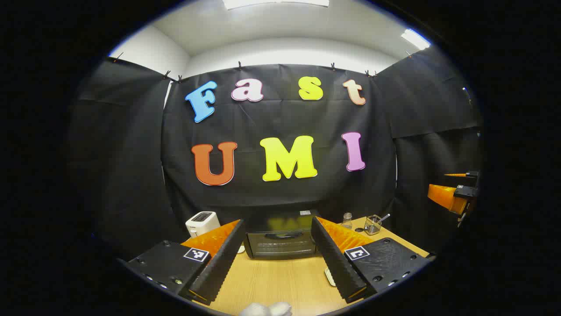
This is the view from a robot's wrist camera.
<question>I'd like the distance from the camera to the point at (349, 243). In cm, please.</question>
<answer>8.0</answer>
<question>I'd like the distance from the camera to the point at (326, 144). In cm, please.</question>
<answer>82.0</answer>
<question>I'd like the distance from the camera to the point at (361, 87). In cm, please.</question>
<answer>82.7</answer>
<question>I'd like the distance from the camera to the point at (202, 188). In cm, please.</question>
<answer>73.4</answer>
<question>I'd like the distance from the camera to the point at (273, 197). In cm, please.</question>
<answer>78.5</answer>
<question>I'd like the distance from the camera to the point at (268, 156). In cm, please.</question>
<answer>80.2</answer>
